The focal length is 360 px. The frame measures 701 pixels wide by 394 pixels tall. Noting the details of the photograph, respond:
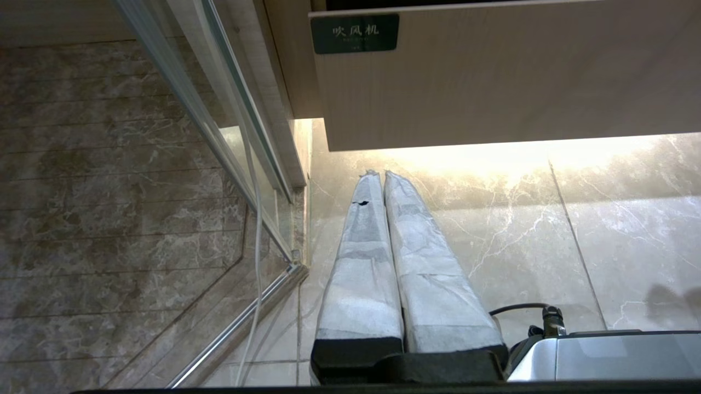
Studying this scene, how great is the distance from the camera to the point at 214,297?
2.072 ft

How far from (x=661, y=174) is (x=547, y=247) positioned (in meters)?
0.339

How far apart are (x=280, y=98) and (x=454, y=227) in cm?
43.9

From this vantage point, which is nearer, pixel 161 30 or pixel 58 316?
pixel 161 30

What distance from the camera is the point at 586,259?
2.289 ft

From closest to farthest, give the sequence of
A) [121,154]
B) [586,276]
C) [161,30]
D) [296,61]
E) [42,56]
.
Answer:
[161,30] → [296,61] → [586,276] → [121,154] → [42,56]

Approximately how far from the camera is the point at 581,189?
2.525ft

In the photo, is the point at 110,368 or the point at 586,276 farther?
the point at 586,276

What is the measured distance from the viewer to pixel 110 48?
35.36 inches

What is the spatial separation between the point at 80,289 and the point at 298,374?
417mm

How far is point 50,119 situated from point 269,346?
0.725m

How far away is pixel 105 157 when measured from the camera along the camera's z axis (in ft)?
2.517

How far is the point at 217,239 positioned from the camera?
68.7 centimetres

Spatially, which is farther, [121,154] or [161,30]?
[121,154]

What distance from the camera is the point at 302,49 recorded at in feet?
1.606

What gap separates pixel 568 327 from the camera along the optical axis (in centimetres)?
64.6

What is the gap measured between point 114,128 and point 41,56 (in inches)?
12.89

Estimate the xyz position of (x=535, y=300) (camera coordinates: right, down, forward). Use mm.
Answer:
(351, 188, 665)

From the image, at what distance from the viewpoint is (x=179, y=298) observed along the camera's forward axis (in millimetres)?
627

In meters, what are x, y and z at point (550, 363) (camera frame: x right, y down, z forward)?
(0.239, 0.193, 0.418)

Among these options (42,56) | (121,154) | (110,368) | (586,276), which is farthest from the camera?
(42,56)

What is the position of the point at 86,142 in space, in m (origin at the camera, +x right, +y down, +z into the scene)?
(-0.580, -0.130, 0.785)

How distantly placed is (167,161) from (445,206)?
60.3 cm
